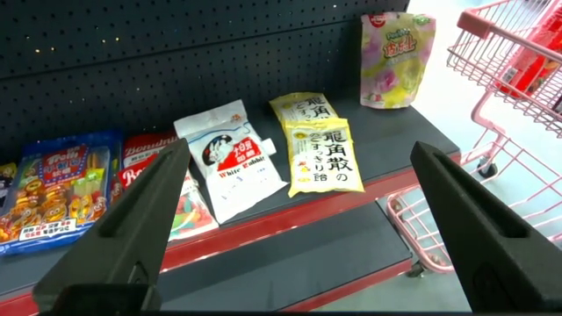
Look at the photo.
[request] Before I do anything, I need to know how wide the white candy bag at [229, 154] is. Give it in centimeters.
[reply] Roughly 12.5 cm
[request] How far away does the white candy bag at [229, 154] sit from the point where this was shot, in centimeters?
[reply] Roughly 52.2 cm
